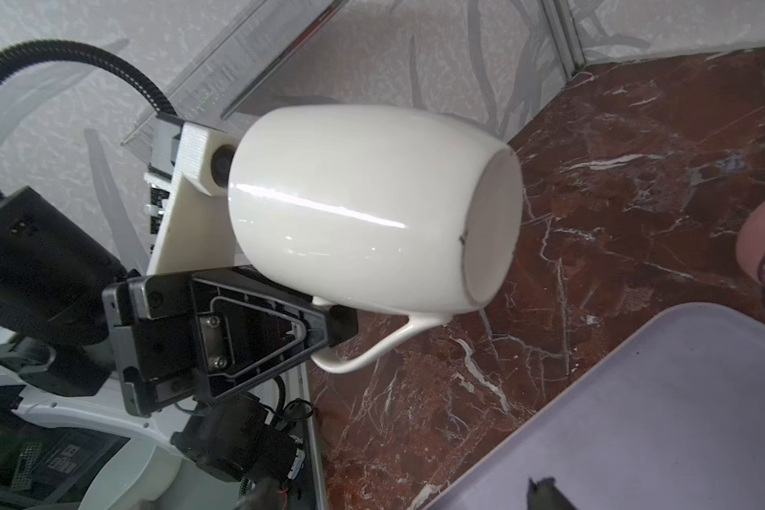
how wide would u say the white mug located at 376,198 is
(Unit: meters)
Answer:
0.104 meters.
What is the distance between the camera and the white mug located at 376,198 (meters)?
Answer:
0.111 meters.
